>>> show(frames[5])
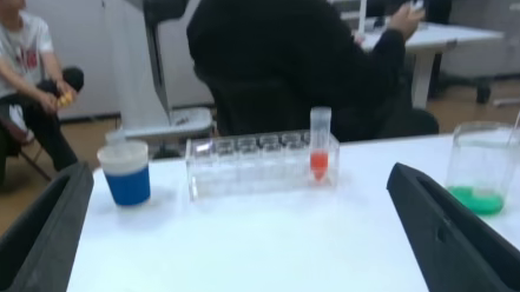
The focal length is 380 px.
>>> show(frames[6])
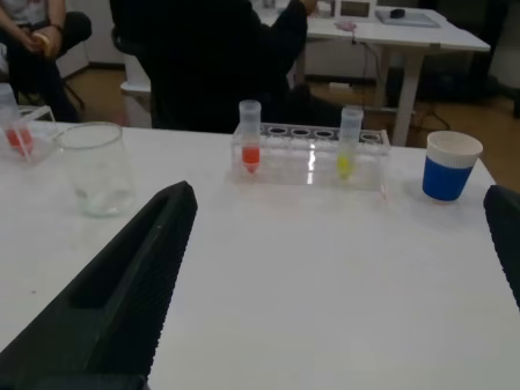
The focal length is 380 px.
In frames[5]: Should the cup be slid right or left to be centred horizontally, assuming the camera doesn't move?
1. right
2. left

1. right

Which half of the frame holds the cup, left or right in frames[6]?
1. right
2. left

1. right

